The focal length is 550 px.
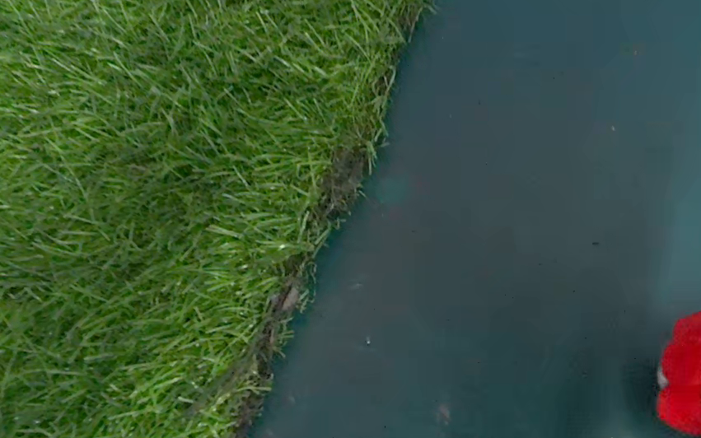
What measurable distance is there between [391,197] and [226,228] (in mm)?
58

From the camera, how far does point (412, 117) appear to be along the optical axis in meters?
0.211

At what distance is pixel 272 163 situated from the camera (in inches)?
7.90

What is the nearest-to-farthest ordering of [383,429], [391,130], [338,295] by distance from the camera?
[383,429] < [338,295] < [391,130]

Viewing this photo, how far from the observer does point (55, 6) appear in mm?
243

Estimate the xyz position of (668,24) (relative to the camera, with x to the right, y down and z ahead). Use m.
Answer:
(0.127, -0.071, 0.217)

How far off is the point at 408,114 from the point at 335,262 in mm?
62

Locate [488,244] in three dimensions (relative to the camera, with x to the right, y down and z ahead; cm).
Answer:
(4.8, 0.9, 18.5)

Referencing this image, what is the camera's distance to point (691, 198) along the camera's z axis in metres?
0.184

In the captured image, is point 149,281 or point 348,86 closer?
point 149,281

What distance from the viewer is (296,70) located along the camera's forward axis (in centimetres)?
21.5

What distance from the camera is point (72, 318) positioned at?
0.600ft

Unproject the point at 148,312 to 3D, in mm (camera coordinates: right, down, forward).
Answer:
(-64, 29, 181)

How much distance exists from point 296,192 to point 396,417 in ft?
0.259

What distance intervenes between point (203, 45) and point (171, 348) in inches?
4.35

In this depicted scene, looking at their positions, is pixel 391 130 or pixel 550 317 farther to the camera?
pixel 391 130

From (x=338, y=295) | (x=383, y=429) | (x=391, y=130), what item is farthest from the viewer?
(x=391, y=130)

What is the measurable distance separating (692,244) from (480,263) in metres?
0.072

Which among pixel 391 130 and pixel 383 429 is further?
pixel 391 130

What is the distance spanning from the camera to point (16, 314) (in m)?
0.186

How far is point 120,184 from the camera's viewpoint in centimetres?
20.3

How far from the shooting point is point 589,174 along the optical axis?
19.2 centimetres

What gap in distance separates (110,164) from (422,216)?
0.366 feet
